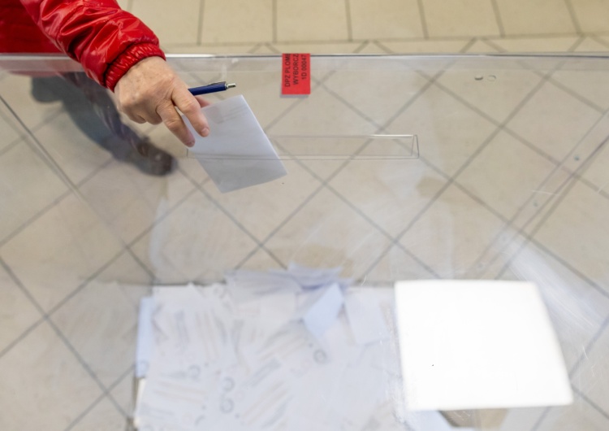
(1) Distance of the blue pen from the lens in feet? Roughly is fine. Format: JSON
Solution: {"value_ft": 4}
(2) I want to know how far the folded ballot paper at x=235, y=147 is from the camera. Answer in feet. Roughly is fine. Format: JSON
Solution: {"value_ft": 4}
